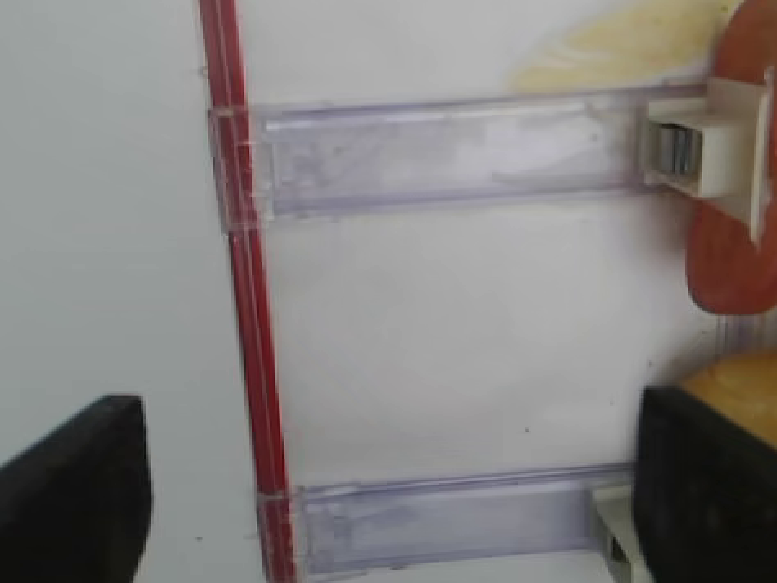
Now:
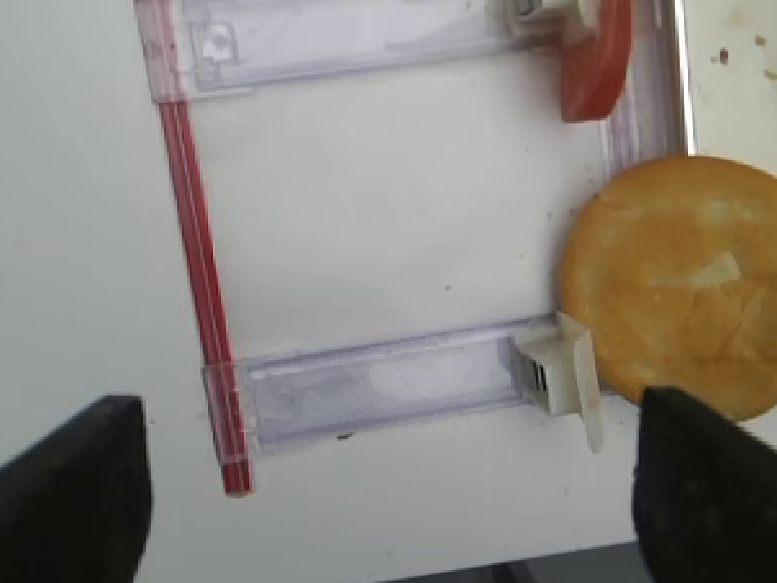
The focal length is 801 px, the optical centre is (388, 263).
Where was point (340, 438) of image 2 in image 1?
[393, 568]
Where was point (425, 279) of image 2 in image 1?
[504, 421]
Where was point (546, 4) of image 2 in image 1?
[706, 192]
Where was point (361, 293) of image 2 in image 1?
[433, 432]
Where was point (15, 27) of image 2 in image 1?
[63, 129]
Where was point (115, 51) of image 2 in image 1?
[180, 164]
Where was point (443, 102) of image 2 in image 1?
[549, 241]
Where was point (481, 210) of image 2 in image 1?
[574, 356]
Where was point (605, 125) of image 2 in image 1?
hidden
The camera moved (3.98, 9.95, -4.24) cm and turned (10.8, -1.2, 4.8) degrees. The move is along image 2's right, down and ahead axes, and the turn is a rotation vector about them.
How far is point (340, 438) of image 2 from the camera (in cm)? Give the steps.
In image 1: (393, 568)
Lens distortion: small
With the camera's turn undone = (393, 568) rotated by (-10.8, 1.2, -4.8) degrees = (446, 754)
Disparity in y = 754 − 438 = 316 px
Pixels from centre = 754 − 263 = 491 px
Depth = (focal length × move down − pixels from centre × move ahead) / disparity = (801 × 9.95 − 491 × (-4.24)) / 316 = (7969.95 − (-2081.84)) / 316 = 10051.79 / 316 = 31.8 cm
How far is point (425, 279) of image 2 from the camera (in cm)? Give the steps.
In image 1: (504, 421)
Lens distortion: small
With the camera's turn undone = (504, 421) rotated by (-10.8, 1.2, -4.8) degrees = (548, 575)
Disparity in y = 575 − 279 = 296 px
Pixels from centre = 575 − 263 = 312 px
Depth = (focal length × move down − pixels from centre × move ahead) / disparity = (801 × 9.95 − 312 × (-4.24)) / 296 = (7969.95 − (-1322.88)) / 296 = 9292.83 / 296 = 31.4 cm
